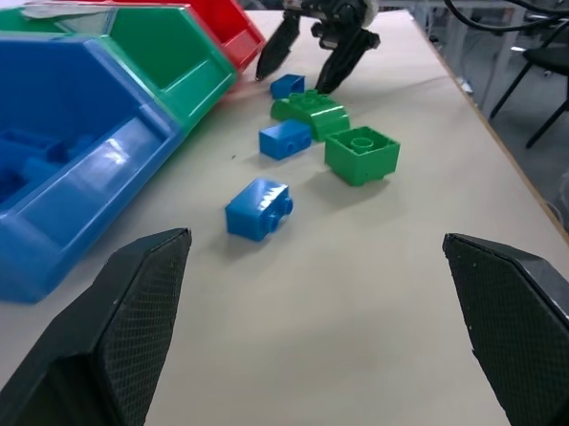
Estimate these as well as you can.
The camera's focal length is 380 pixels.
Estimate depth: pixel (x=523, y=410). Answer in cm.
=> About 6.7 centimeters.
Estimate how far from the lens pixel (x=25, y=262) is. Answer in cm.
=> About 12.7 centimeters.
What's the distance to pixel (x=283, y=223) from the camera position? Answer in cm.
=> About 19.8 centimeters.
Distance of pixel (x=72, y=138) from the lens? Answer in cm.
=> About 22.1 centimeters.
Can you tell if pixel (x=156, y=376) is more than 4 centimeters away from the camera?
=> Yes.
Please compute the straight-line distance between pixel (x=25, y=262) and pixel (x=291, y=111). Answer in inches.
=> About 8.4 inches.
